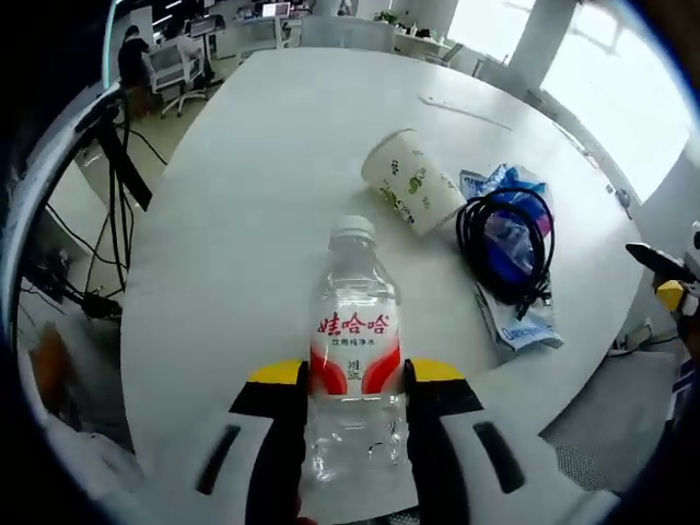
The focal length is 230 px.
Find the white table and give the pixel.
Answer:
(275,164)

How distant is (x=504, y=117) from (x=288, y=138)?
2.162 ft

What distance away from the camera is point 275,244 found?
184mm

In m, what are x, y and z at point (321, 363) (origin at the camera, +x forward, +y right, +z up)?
(0.098, -0.016, -0.048)

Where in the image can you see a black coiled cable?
(505,243)

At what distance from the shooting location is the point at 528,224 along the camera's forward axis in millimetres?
178

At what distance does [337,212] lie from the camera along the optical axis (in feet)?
0.69

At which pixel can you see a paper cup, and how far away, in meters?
[409, 181], 0.171 meters

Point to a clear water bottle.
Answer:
[352,361]

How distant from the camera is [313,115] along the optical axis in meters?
0.29

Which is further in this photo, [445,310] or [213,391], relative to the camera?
[445,310]

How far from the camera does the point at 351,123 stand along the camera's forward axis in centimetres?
29.3

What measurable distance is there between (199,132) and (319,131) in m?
0.19

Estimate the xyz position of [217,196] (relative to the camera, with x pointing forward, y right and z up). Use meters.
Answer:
(0.199, -0.143, 0.066)

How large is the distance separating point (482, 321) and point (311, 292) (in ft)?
0.49

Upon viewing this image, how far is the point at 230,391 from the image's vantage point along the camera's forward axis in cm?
12.5

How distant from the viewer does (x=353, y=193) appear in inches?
8.81

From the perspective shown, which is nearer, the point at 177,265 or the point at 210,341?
the point at 210,341

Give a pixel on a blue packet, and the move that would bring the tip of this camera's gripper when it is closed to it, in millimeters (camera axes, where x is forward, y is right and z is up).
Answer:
[514,312], offset (48, 148, 3)

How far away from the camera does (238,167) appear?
0.726ft

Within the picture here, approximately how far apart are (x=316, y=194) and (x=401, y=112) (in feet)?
0.86

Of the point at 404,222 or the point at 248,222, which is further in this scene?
the point at 404,222
